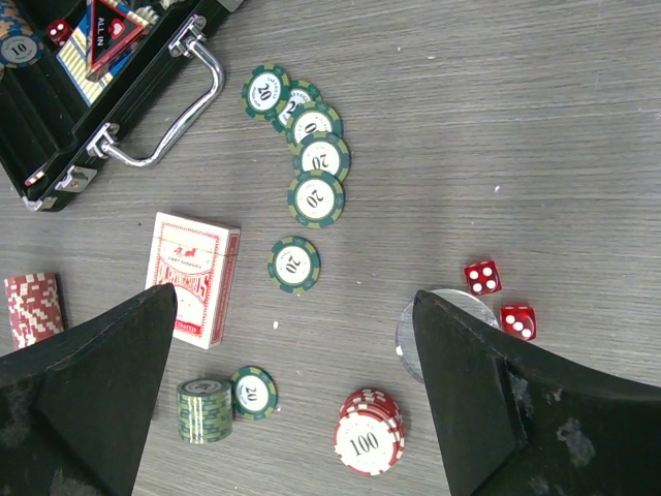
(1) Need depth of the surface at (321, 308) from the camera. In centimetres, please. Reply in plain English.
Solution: About 31.2 cm.
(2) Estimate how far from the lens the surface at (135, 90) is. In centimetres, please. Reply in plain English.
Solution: I'd say 32.0 cm.
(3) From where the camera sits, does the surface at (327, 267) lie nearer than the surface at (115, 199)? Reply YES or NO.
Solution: YES
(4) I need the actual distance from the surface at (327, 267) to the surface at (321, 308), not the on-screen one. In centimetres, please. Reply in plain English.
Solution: 2.9 cm
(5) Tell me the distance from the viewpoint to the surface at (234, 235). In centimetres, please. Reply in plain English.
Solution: Looks like 32.2 cm.
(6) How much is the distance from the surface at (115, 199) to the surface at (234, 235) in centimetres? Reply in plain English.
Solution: Approximately 12.8 cm.
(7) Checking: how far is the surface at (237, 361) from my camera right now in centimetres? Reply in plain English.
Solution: It's roughly 33.5 cm from the lens.
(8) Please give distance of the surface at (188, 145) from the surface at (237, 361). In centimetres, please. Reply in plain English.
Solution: Somewhere around 17.1 cm.
